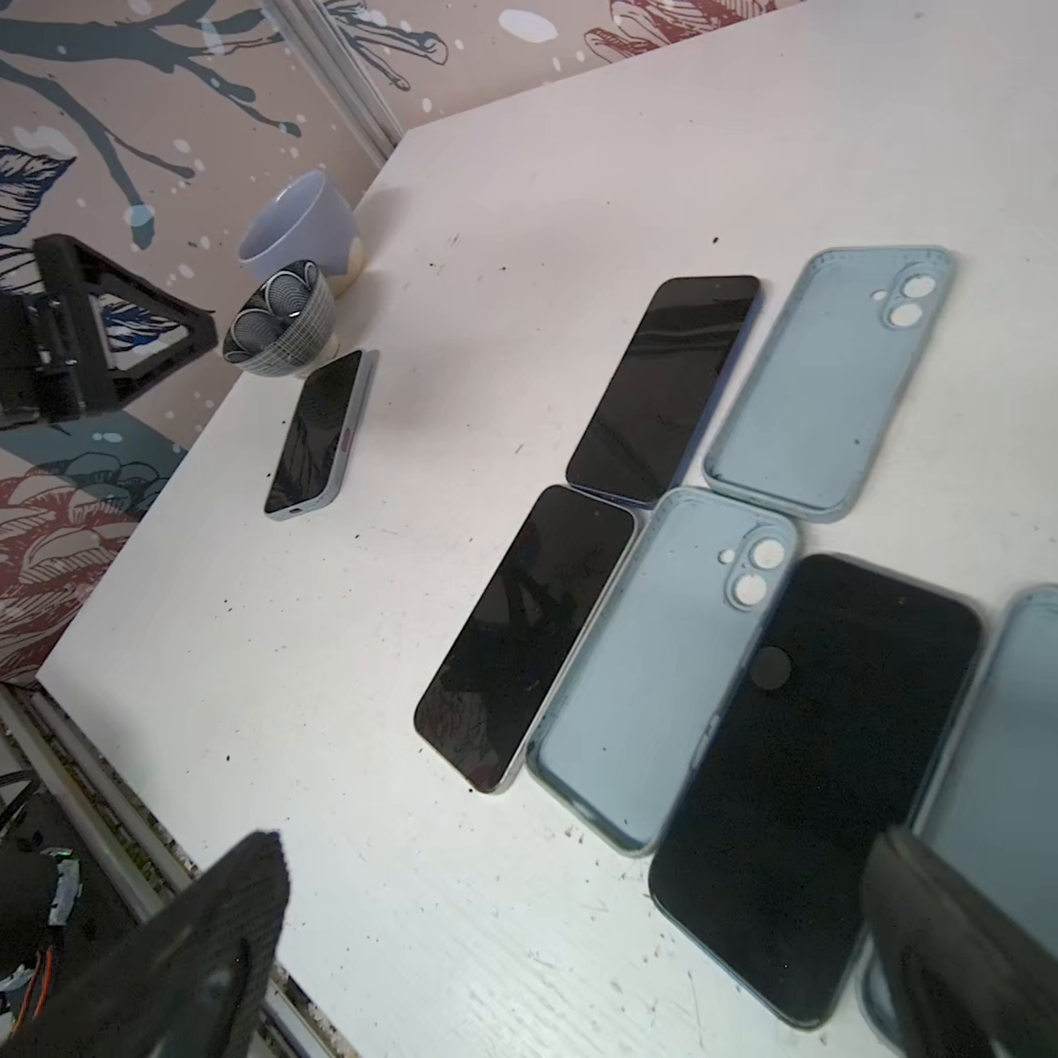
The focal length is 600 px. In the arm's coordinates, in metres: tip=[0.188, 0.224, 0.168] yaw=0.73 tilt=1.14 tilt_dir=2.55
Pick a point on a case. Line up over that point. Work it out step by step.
Case: pixel (790, 457)
Spot straight below the gripper: (779, 912)
Error right in the picture ≈ 0.040 m
Error up in the picture ≈ 0.175 m
Picture right, in the arm's axes = (cos(yaw), sin(yaw)) = (cos(0.73), sin(0.73)) = (0.745, 0.667)
Picture up, in the arm's axes = (-sin(yaw), cos(yaw)) = (-0.667, 0.745)
Move = error right × picture right + error up × picture up = 0.040 × (0.745, 0.667) + 0.175 × (-0.667, 0.745) = (-0.087, 0.157) m
Goal = tip + move = (0.188, 0.224) + (-0.087, 0.157) = (0.101, 0.381) m
Length of the move = √((-0.087)² + 0.157²) = 0.179 m
Lined up already (within 0.02 m)? 0.179 ≥ 0.02, so no
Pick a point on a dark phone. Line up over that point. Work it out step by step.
Dark phone: pixel (825, 743)
Spot straight below the gripper: (779, 912)
Error right in the picture ≈ 0.027 m
Error up in the picture ≈ 0.050 m
Picture right, in the arm's axes = (cos(yaw), sin(yaw)) = (cos(0.73), sin(0.73)) = (0.745, 0.667)
Picture up, in the arm's axes = (-sin(yaw), cos(yaw)) = (-0.667, 0.745)
Move = error right × picture right + error up × picture up = 0.027 × (0.745, 0.667) + 0.050 × (-0.667, 0.745) = (-0.013, 0.055) m
Goal = tip + move = (0.188, 0.224) + (-0.013, 0.055) = (0.175, 0.279) m
Length of the move = √((-0.013)² + 0.055²) = 0.057 m
Lined up already (within 0.02 m)? 0.057 ≥ 0.02, so no
